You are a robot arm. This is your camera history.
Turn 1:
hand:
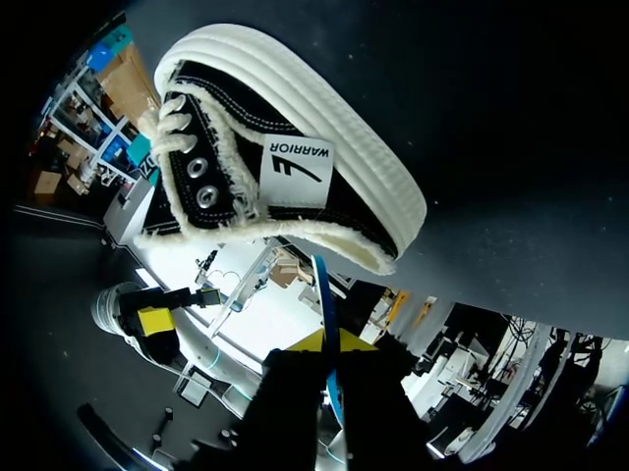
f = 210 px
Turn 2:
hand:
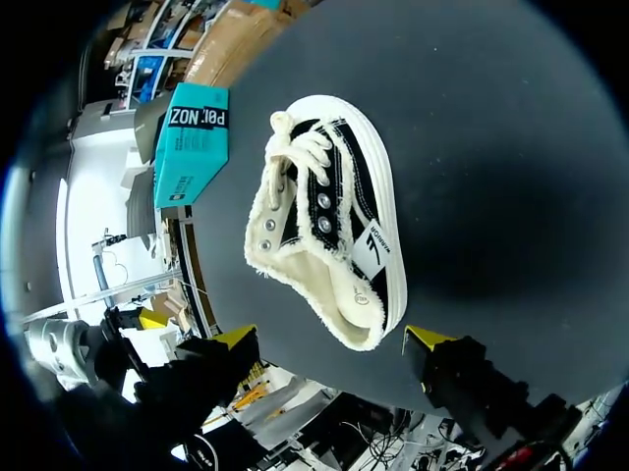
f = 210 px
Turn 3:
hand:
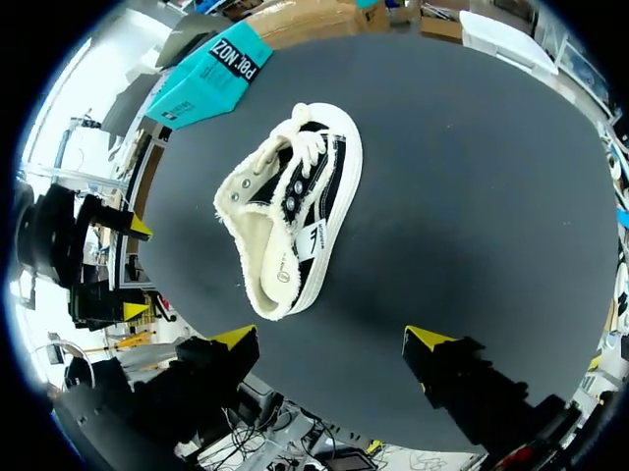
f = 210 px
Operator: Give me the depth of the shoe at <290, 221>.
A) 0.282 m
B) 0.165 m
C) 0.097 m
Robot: B) 0.165 m
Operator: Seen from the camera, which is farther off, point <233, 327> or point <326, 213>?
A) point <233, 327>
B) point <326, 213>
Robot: A) point <233, 327>
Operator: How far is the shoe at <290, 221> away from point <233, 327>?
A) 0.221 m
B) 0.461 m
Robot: A) 0.221 m
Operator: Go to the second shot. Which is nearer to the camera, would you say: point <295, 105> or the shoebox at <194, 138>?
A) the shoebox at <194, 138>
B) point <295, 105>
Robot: B) point <295, 105>
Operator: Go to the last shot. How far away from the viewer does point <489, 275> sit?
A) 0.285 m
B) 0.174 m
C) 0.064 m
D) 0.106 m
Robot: B) 0.174 m
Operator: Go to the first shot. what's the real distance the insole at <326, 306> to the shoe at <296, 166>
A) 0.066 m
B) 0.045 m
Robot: A) 0.066 m
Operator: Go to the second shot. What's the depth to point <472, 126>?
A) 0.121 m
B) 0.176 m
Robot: A) 0.121 m
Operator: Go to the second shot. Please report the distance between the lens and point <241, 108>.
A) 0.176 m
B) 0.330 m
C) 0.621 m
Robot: B) 0.330 m
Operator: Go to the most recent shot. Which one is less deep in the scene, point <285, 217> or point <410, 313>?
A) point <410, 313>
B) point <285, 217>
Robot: B) point <285, 217>
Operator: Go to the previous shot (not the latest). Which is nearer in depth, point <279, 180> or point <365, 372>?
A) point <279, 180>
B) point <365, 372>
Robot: A) point <279, 180>
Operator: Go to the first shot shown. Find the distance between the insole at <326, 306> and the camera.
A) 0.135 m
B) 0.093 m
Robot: B) 0.093 m
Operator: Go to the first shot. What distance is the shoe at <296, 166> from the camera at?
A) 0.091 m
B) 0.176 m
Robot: A) 0.091 m
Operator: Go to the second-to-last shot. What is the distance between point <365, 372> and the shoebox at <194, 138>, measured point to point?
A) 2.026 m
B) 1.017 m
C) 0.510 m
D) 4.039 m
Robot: C) 0.510 m
